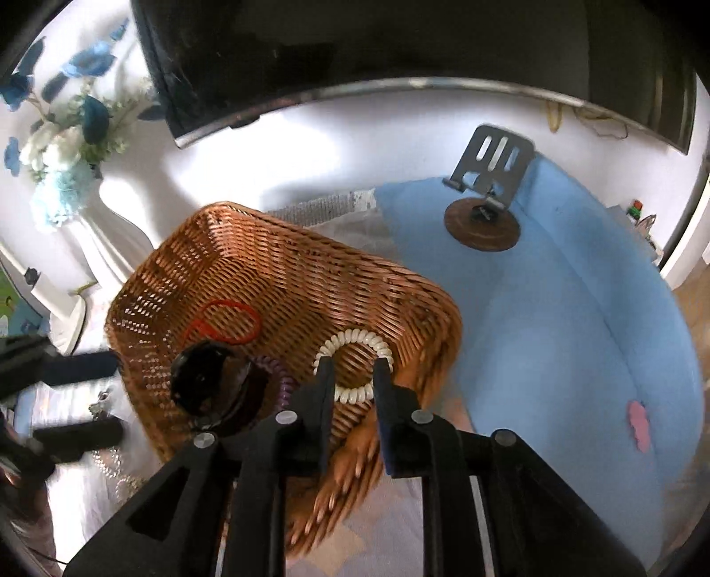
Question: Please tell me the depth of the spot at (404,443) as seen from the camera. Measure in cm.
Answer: 7.1 centimetres.

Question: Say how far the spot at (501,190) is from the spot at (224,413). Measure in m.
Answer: About 0.291 metres.

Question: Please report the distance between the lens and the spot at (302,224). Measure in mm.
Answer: It's roughly 309 millimetres from the lens.

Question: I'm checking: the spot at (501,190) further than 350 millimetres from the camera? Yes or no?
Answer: no

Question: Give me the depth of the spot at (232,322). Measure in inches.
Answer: About 8.9 inches.

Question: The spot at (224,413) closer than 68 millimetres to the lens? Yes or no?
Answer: no

